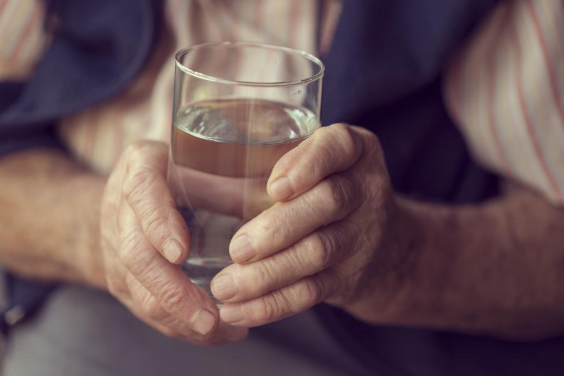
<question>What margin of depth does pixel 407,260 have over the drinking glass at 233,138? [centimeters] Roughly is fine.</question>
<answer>~16 cm</answer>
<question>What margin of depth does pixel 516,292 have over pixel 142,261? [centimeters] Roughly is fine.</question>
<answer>~18 cm</answer>
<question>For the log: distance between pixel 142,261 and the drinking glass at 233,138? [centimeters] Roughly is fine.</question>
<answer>~9 cm</answer>
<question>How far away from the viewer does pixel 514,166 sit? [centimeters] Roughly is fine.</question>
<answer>~74 cm</answer>
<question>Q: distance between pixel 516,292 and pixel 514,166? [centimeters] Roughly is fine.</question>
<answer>~9 cm</answer>
